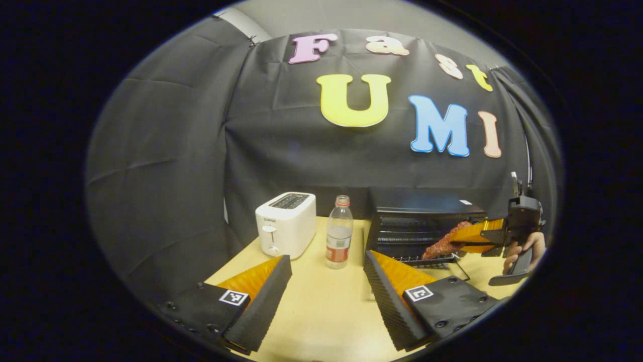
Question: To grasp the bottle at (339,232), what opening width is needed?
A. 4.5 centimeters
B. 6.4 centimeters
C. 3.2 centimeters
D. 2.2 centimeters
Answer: B

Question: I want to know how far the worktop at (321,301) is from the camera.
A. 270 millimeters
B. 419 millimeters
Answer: A

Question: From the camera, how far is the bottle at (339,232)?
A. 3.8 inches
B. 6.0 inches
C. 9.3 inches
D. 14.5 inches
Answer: D

